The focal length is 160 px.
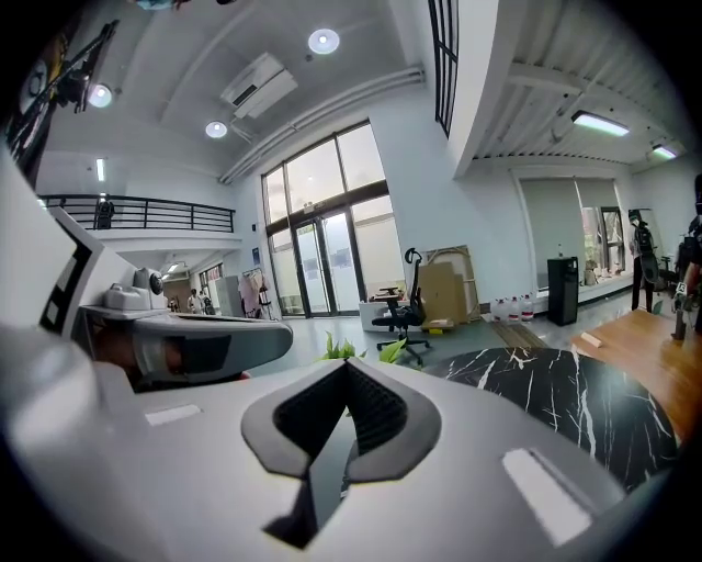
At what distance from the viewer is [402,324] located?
5.358 feet

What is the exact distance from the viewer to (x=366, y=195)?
10.396ft

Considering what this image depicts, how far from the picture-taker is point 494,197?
2.09 meters

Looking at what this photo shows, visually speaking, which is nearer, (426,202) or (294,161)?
(426,202)

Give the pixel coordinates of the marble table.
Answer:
[559, 401]

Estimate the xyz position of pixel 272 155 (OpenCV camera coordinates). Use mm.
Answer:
(-2087, -3307, 3580)

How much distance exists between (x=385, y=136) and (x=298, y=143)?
6.975 ft

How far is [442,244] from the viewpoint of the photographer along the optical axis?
8.345 ft

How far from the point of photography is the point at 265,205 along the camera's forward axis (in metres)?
4.25

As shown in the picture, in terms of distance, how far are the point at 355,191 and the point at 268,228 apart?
8.817ft

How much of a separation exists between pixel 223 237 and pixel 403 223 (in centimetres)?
473.7

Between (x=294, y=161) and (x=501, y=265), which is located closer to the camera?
(x=501, y=265)

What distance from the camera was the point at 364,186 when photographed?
3.15 meters

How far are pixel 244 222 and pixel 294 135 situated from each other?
2789 mm

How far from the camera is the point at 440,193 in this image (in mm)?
2449

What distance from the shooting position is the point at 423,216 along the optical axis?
2.62 meters

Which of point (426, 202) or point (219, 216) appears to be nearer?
point (426, 202)

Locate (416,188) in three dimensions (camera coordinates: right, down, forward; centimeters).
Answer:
(116.0, -160.4, 260.4)
